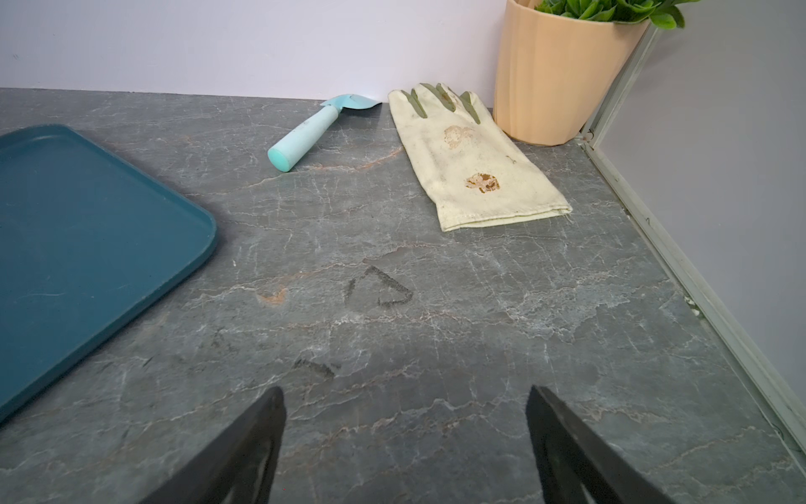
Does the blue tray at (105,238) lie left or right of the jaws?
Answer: left
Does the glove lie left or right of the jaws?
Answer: right
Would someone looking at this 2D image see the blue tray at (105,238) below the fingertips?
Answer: no
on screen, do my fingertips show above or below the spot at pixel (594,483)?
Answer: above
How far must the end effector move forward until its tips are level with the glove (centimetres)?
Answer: 21.6 centimetres
